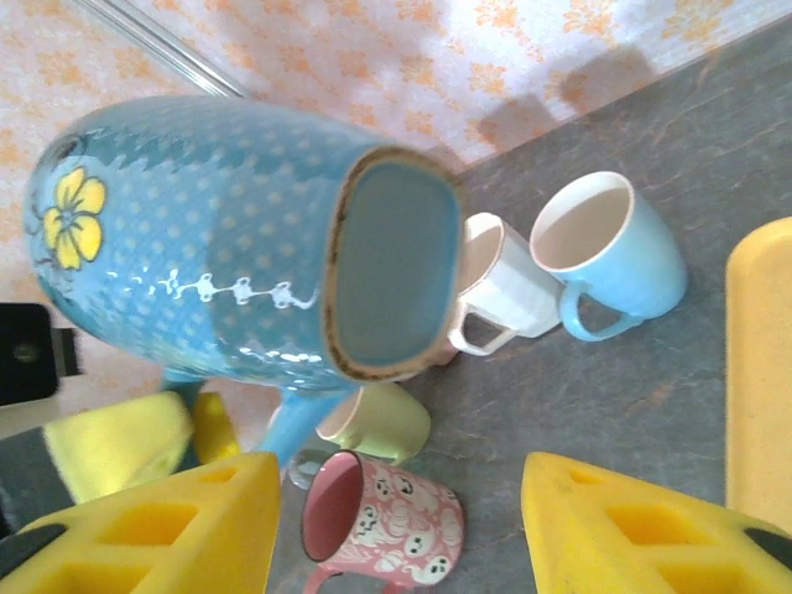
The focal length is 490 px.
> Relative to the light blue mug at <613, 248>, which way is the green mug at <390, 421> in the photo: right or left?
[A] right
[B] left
[B]
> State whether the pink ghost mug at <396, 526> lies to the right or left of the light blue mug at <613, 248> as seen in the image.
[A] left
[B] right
[A]
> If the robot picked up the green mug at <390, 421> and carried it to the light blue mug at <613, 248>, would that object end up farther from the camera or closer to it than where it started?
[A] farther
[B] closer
[B]
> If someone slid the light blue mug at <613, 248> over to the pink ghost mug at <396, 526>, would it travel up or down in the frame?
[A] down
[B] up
[A]
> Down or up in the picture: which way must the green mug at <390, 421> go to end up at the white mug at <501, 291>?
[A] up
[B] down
[A]
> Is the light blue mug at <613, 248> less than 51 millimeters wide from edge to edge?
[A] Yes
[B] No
[B]
